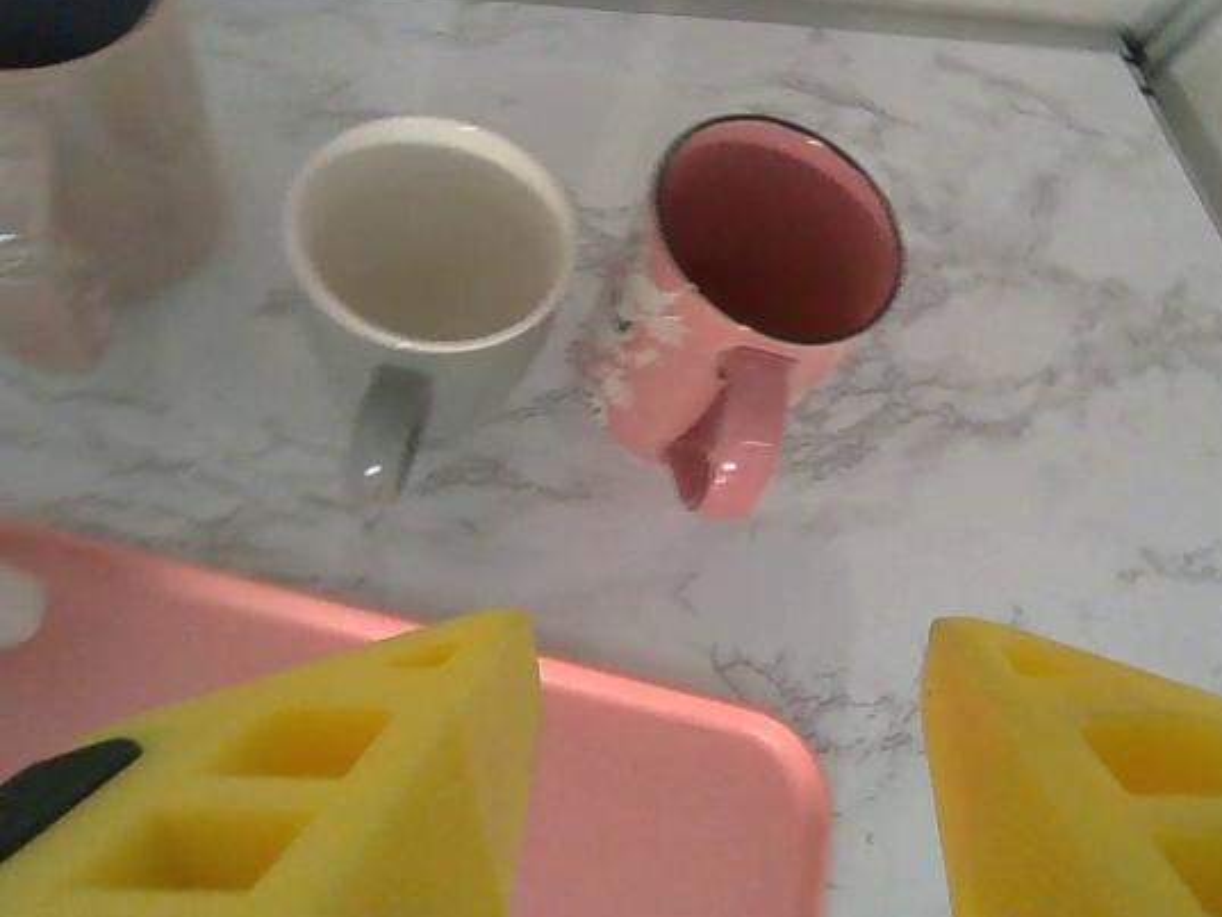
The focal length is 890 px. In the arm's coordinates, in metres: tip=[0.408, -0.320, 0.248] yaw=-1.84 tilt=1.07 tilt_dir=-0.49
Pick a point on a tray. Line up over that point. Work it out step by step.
Tray: pixel (228, 626)
Where the gripper would land: (467, 799)
Gap right in the image ≈ -0.081 m
Gap up in the image ≈ 0.047 m
Image right, in the arm's axes = (cos(yaw), sin(yaw)) = (cos(-1.84), sin(-1.84)) = (-0.266, -0.964)
Image up, in the arm's axes = (-sin(yaw), cos(yaw)) = (0.964, -0.266)
Move = gap right × image right + gap up × image up = -0.081 × (-0.266, -0.964) + 0.047 × (0.964, -0.266) = (0.067, 0.066) m
New position = tip + move = (0.408, -0.320) + (0.067, 0.066) = (0.475, -0.254) m
Length of the move = √(0.067² + 0.066²) = 0.094 m
Lined up to begin with (within 0.02 m)? 0.094 ≥ 0.02, so no
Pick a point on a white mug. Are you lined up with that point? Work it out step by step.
White mug: pixel (433, 251)
Where the gripper would land: (467, 799)
Gap right in the image ≈ -0.043 m
Gap up in the image ≈ 0.159 m
Image right, in the arm's axes = (cos(yaw), sin(yaw)) = (cos(-1.84), sin(-1.84)) = (-0.266, -0.964)
Image up, in the arm's axes = (-sin(yaw), cos(yaw)) = (0.964, -0.266)
Move = gap right × image right + gap up × image up = -0.043 × (-0.266, -0.964) + 0.159 × (0.964, -0.266) = (0.165, -0.001) m
New position = tip + move = (0.408, -0.320) + (0.165, -0.001) = (0.573, -0.321) m
Length of the move = √(0.165² + (-0.001)²) = 0.165 m
Lined up (within 0.02 m)? 0.165 ≥ 0.02, so no
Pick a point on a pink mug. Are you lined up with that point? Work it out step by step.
Pink mug: pixel (765, 296)
Where the gripper would land: (467, 799)
Gap right in the image ≈ 0.078 m
Gap up in the image ≈ 0.174 m
Image right, in the arm's axes = (cos(yaw), sin(yaw)) = (cos(-1.84), sin(-1.84)) = (-0.266, -0.964)
Image up, in the arm's axes = (-sin(yaw), cos(yaw)) = (0.964, -0.266)
Move = gap right × image right + gap up × image up = 0.078 × (-0.266, -0.964) + 0.174 × (0.964, -0.266) = (0.147, -0.121) m
New position = tip + move = (0.408, -0.320) + (0.147, -0.121) = (0.555, -0.441) m
Length of the move = √(0.147² + (-0.121)²) = 0.190 m
Lined up (within 0.02 m)? 0.190 ≥ 0.02, so no
